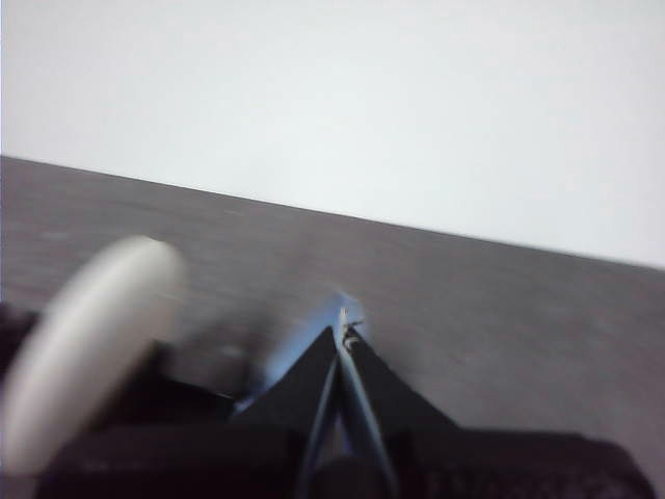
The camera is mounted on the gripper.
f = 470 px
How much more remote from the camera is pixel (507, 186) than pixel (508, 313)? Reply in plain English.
My estimate is 0.093 m.

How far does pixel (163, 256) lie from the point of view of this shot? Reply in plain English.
Somewhere near 0.375 m.

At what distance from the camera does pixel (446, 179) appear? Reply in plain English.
0.725 m from the camera.

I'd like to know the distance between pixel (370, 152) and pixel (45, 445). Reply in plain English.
Somewhere around 0.560 m.

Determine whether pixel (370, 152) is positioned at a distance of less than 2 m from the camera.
yes

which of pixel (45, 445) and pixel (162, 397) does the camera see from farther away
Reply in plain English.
Pixel (162, 397) is the farther one.

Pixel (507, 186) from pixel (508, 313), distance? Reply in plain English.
About 0.204 m.

